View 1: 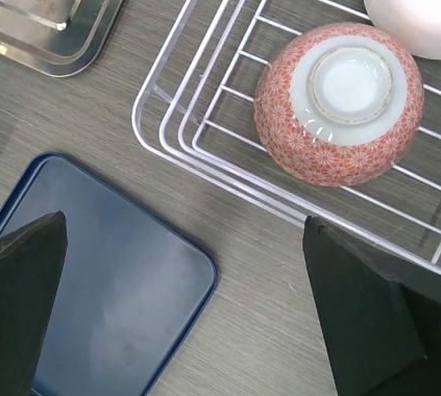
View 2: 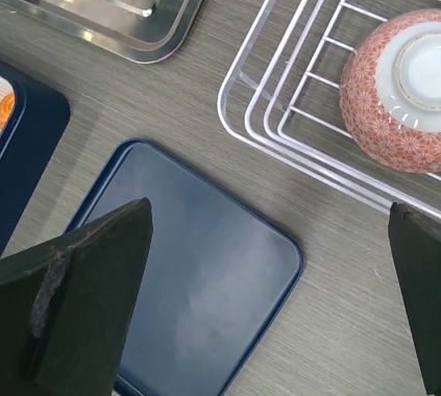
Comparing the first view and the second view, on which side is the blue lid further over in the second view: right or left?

Right

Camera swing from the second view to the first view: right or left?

Right

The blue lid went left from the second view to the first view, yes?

Yes

